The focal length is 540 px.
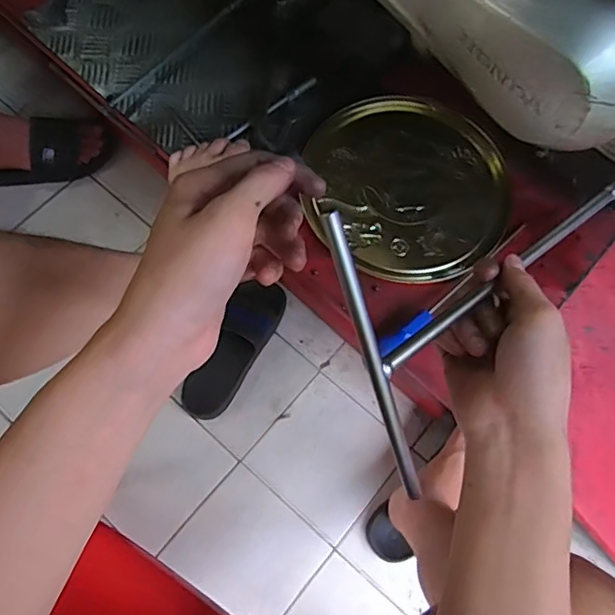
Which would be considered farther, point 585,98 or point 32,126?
point 32,126

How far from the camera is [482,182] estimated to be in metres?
0.681

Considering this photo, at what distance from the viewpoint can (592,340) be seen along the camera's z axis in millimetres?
811

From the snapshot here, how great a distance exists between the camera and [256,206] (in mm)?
259

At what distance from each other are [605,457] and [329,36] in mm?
743

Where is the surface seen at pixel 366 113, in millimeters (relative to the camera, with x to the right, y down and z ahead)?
(77, -255, 705)

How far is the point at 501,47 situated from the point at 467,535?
1.132 ft

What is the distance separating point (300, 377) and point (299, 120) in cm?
41.7

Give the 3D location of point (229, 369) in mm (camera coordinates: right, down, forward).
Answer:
(-127, 102, 873)

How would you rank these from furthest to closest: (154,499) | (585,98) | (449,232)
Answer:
(154,499) → (449,232) → (585,98)

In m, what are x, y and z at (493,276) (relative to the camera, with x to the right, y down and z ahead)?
(0.119, -0.020, 0.344)

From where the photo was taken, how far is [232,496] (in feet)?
2.771

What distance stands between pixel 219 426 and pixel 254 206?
67.6 cm

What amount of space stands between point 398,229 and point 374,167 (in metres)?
0.093

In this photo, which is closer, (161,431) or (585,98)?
(585,98)

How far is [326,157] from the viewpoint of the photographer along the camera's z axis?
0.685 meters

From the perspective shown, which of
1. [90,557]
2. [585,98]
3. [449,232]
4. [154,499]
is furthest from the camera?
[154,499]

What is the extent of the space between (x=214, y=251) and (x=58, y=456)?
115mm

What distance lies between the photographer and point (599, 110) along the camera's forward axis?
392mm

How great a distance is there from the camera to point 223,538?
2.703ft

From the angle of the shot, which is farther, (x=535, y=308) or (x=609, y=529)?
(x=609, y=529)

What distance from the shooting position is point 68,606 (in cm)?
44.5

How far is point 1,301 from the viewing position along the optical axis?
0.347 m
